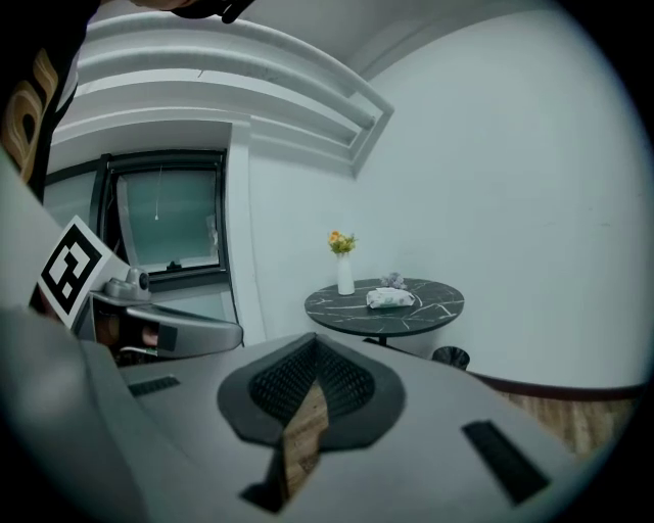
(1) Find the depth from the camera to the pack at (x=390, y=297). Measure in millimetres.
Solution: 586 millimetres
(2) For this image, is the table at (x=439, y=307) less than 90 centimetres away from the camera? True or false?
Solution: True
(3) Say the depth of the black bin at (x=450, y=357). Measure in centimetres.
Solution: 75.6 centimetres
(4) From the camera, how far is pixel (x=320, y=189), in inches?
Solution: 42.6 inches
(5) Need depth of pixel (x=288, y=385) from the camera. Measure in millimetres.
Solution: 76 millimetres
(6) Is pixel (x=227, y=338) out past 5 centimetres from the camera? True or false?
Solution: True
